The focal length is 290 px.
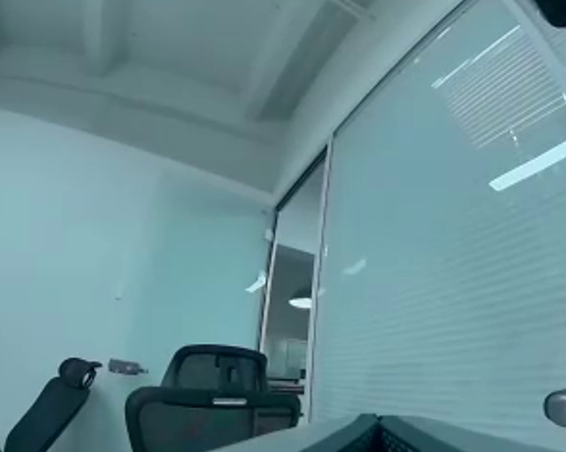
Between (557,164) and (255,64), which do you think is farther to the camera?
(255,64)

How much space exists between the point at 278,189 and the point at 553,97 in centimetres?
207.2

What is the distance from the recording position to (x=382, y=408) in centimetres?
66.2

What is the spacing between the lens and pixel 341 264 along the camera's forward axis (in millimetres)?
1104

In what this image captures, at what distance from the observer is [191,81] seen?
2791mm

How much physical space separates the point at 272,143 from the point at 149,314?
71.73 inches

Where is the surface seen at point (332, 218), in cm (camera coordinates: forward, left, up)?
(131.4, -21.8, 3.8)

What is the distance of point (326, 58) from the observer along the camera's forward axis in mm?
2488

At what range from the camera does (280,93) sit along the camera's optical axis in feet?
9.35

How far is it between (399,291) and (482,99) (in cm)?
61.1

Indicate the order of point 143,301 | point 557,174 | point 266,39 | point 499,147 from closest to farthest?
point 557,174 → point 499,147 → point 143,301 → point 266,39

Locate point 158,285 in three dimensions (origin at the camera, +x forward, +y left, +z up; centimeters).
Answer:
(189.1, 81.4, -36.2)

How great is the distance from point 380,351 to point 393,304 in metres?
0.14

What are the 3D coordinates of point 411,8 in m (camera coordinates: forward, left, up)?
(1.340, -0.603, 1.225)

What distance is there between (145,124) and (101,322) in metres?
1.56

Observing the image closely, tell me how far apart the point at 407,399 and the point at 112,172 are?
7.639 feet

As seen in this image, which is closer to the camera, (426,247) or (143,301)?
(426,247)

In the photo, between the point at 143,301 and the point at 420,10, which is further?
the point at 143,301

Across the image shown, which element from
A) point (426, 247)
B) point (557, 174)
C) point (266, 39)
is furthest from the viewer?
point (266, 39)

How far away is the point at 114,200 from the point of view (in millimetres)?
2040

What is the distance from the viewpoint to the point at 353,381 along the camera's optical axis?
0.81m

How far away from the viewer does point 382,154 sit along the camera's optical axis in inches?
43.06

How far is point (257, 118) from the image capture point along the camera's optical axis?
2.89m
